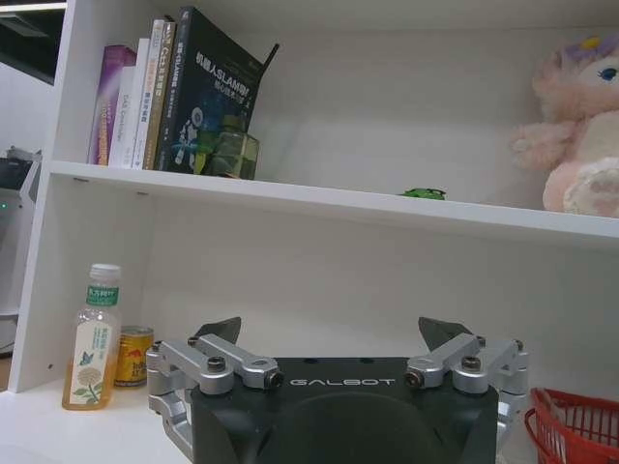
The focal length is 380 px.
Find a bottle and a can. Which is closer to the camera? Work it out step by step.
Bottle: at (91, 369), depth: about 53.1 cm
Can: at (136, 338), depth: about 61.5 cm
Compare the depths: 53.1 < 61.5
Answer: bottle
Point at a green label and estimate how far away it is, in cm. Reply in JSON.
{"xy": [100, 295], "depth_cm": 54.3}
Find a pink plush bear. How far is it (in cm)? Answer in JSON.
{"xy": [574, 144], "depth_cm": 47.1}
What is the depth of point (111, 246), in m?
0.683
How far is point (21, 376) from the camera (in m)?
0.558
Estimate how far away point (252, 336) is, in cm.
70.7
